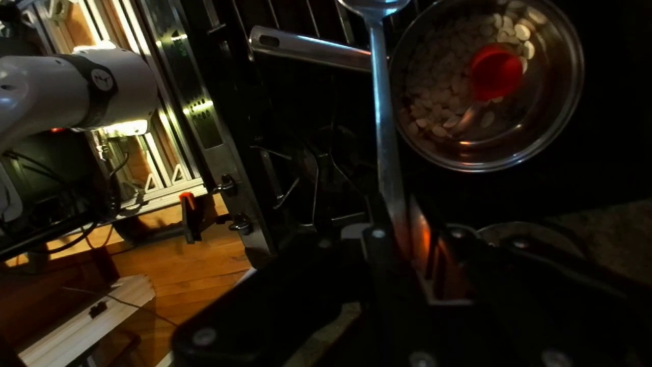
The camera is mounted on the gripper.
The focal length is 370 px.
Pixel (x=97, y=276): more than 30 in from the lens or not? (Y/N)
Y
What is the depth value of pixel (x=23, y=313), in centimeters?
roughly 175.3 cm
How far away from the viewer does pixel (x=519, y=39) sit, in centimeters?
roughly 41.5 cm
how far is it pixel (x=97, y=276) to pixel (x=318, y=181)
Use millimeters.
roughly 2098 mm
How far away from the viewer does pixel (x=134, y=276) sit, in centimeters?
roughly 219.6 cm
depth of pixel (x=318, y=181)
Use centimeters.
roughly 55.7 cm
